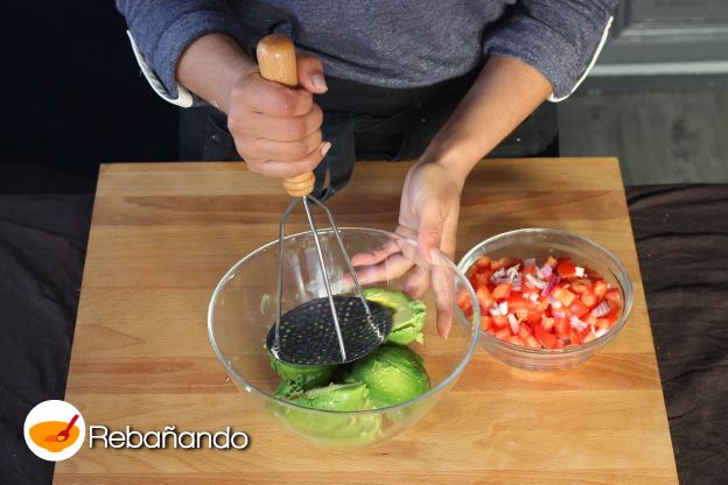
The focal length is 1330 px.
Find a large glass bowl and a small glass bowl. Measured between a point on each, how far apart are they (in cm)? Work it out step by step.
Large glass bowl: pixel (306, 285), depth ≈ 117.9 cm
Small glass bowl: pixel (541, 252), depth ≈ 121.8 cm
Difference across the image ≈ 21.7 cm
Depth difference = 121.8 - 117.9 = 3.9 cm
Total distance = √(difference across the image² + depth difference²) = √(21.7² + 3.9²) = 22.0 cm
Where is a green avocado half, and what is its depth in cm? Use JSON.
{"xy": [333, 421], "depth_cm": 100.9}
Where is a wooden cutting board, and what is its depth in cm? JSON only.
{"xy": [452, 443], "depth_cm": 109.4}
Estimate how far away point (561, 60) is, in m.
1.260
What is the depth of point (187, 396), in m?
1.133
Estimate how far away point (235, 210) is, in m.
1.283
